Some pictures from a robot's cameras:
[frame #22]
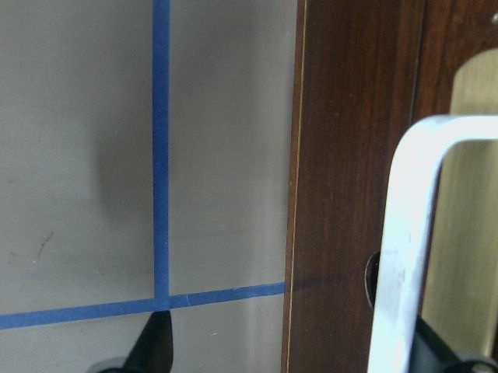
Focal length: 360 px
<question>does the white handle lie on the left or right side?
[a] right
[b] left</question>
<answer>a</answer>
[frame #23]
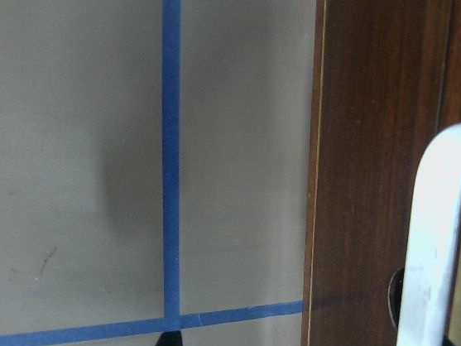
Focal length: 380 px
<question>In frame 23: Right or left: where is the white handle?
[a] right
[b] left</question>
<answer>a</answer>
